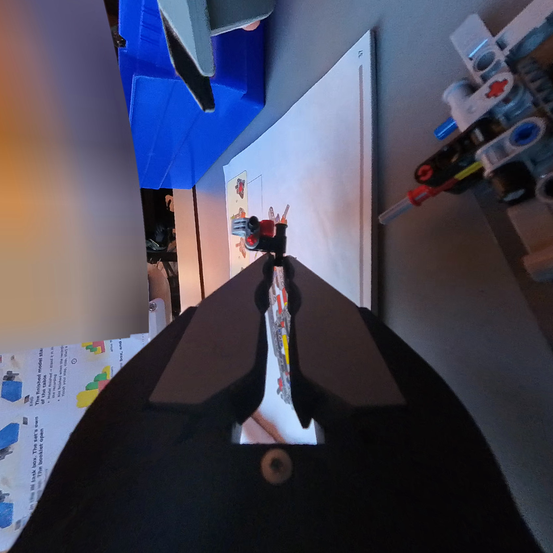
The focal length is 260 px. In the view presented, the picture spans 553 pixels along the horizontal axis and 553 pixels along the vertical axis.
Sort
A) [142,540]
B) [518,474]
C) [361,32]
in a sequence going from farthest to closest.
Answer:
[361,32] > [518,474] > [142,540]

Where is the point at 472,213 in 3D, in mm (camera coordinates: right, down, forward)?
(74, -24, 99)

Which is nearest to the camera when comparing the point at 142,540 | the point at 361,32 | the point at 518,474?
the point at 142,540

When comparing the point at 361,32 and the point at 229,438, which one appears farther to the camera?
the point at 361,32

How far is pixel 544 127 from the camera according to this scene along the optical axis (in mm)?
64

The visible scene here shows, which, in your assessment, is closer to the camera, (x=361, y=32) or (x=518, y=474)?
(x=518, y=474)

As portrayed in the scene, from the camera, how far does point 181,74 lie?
0.415 ft

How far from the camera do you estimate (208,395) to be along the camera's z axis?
6.6 centimetres

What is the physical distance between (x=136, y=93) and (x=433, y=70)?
19.4cm

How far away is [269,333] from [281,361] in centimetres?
2.6

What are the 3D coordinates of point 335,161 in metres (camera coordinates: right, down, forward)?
(0.035, -0.067, 0.157)

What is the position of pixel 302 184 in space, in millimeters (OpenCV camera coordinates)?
(18, -64, 186)

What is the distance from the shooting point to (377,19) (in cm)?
13.5

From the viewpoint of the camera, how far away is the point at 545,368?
3.23 inches

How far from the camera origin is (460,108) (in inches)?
3.18

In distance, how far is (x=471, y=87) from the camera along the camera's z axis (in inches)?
3.23

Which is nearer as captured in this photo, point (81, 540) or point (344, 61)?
point (81, 540)

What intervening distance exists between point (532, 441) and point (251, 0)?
0.735 feet

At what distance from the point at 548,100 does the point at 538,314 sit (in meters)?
0.057

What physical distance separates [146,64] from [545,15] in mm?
521

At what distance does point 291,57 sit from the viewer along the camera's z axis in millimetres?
199

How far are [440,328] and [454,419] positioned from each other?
5.7cm

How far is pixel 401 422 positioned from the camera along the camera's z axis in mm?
60
